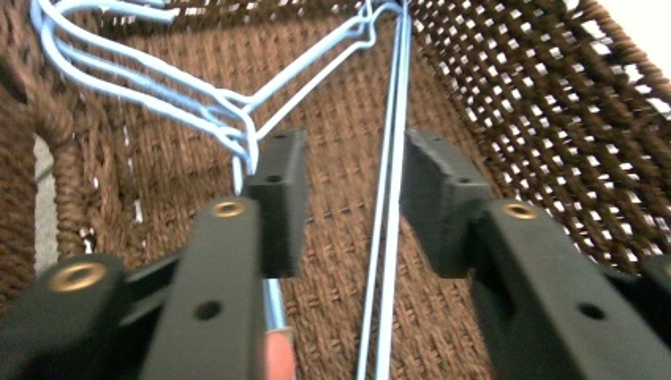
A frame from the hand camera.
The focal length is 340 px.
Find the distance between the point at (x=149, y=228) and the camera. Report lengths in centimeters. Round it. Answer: 19
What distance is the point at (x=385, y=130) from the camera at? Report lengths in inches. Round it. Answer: 10
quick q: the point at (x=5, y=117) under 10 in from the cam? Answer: yes
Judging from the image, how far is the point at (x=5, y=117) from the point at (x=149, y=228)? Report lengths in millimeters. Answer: 97
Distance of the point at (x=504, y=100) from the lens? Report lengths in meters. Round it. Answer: 0.24
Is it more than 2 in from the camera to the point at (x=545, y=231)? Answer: yes
